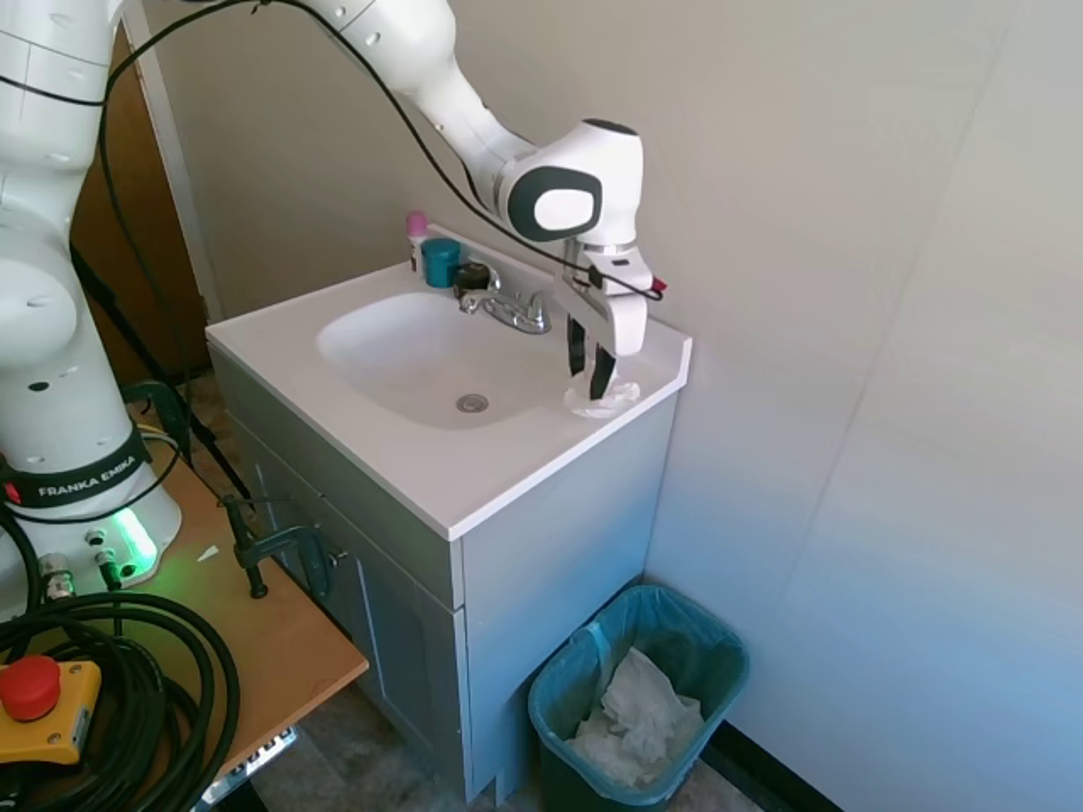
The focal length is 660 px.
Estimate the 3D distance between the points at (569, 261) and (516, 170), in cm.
14.0
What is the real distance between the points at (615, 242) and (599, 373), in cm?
17.2
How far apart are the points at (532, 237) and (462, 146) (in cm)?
14.4
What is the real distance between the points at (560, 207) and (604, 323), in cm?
15.6
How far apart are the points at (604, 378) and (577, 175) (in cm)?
27.0
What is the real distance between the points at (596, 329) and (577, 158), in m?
0.208
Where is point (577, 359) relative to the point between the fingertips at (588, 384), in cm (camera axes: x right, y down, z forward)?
-1.3, -3.7, 1.5
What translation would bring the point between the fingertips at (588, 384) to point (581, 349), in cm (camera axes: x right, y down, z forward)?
-0.9, -5.1, 0.8
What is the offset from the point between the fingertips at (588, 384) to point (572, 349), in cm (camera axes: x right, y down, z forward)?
-2.1, -5.0, 0.3
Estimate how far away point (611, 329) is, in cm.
78.6
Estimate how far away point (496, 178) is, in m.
0.748
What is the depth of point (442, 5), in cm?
59.0
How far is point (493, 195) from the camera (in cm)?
75.9
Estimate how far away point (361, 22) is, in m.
0.570
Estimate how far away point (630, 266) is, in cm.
78.3
